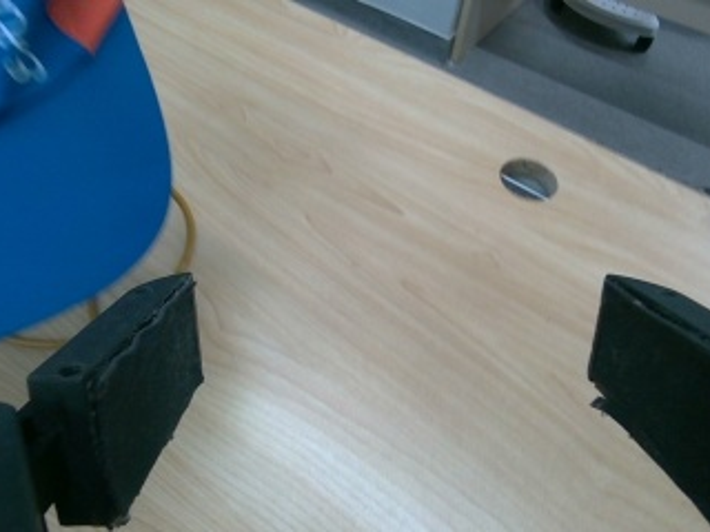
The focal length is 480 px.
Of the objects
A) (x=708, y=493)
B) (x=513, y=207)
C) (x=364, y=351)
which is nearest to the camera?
(x=708, y=493)

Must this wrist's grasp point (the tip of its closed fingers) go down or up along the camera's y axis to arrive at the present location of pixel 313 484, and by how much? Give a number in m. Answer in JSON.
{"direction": "down", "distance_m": 0.116}

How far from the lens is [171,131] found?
0.418m

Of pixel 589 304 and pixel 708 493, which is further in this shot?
pixel 589 304

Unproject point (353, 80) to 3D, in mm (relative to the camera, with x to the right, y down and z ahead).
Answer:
(-1, -183, 475)

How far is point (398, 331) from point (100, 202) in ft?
0.656

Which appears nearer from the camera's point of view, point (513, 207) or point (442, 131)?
point (513, 207)

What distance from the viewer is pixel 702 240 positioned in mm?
389

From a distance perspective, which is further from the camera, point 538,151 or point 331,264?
point 538,151

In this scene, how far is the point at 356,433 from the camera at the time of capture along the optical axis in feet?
0.936

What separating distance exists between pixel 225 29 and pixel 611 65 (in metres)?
1.512

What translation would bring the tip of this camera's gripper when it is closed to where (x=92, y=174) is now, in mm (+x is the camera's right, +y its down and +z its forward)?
(-110, -42, 72)

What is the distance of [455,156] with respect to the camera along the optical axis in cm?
42.3

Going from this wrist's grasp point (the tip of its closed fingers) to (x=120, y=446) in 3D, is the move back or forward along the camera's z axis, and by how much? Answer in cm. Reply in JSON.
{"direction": "back", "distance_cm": 4.6}

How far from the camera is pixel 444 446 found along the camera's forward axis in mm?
284

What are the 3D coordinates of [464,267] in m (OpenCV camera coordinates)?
(0.081, 0.001, 0.357)

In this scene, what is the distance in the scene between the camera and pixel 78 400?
0.060 m

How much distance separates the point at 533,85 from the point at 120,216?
1554 mm

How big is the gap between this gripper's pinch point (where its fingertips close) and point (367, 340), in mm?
211

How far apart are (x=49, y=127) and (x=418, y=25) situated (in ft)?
5.069

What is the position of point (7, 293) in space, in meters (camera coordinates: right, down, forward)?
(-0.122, 0.010, 0.167)

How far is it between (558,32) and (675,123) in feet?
1.716

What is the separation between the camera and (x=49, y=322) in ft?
1.013

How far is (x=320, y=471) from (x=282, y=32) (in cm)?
44.5

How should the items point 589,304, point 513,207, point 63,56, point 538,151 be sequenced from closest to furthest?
point 63,56, point 589,304, point 513,207, point 538,151

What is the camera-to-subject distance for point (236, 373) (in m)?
0.300

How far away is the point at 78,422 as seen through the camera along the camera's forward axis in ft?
0.199
